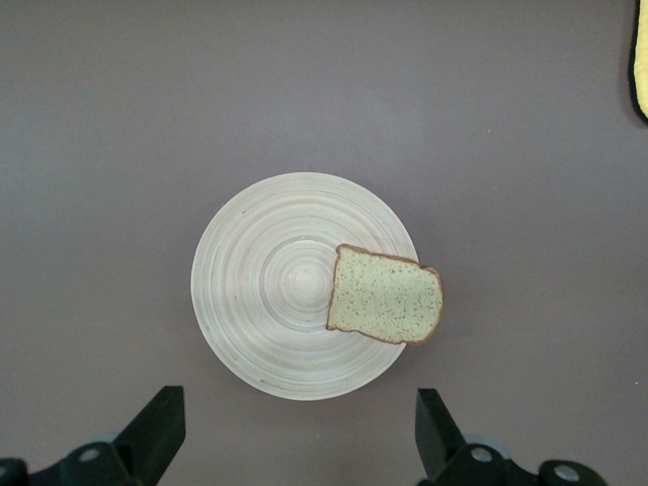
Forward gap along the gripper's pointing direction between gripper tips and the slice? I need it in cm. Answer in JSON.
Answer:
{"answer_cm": 33.0}
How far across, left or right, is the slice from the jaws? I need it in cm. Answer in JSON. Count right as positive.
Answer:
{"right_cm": 8.4}
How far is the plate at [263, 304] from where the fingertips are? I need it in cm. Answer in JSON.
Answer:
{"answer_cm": 38.4}
